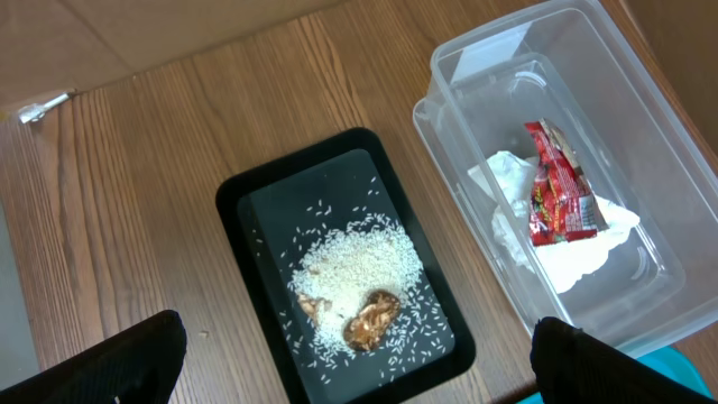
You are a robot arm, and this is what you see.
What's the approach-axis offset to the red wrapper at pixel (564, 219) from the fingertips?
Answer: 24.3 centimeters
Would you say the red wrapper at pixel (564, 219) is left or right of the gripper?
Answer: Right
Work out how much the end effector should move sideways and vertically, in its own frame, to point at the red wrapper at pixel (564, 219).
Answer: Right: 20.1 centimeters; down: 9.9 centimeters
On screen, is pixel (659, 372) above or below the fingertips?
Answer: Below
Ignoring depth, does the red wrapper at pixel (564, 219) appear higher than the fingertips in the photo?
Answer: Yes
